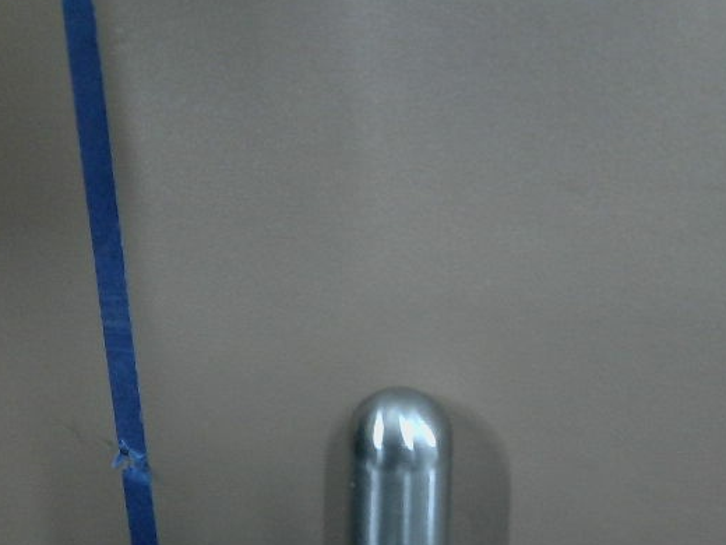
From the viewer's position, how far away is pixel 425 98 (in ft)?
0.48

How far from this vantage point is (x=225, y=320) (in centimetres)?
17.2

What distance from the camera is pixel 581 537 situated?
0.15 metres

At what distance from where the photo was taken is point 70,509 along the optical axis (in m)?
0.20

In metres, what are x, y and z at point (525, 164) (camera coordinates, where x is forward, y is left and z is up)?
(0.141, -0.035, 0.024)

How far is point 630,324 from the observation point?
14.0 cm

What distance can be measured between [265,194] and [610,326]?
0.285 ft

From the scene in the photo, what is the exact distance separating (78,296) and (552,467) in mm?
136

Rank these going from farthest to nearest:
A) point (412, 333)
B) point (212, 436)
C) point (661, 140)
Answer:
point (212, 436) > point (412, 333) > point (661, 140)

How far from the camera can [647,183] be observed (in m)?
0.13

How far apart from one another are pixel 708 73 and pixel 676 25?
0.01 meters

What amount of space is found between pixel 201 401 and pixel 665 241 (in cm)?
12.4

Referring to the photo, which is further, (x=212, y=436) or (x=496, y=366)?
(x=212, y=436)

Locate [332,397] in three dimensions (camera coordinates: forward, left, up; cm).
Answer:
(16.6, 0.8, -3.2)

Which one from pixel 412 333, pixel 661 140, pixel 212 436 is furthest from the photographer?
pixel 212 436

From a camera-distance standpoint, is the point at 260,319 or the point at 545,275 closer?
the point at 545,275

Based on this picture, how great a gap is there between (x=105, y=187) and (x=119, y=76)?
1.15 inches

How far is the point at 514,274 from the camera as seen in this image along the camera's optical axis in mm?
146

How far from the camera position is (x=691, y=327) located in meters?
0.14

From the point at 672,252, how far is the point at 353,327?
2.93 inches

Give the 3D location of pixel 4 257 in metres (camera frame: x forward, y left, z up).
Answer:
(0.193, 0.104, 0.004)

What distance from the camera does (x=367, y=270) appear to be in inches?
6.18

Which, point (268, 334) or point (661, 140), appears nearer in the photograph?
point (661, 140)
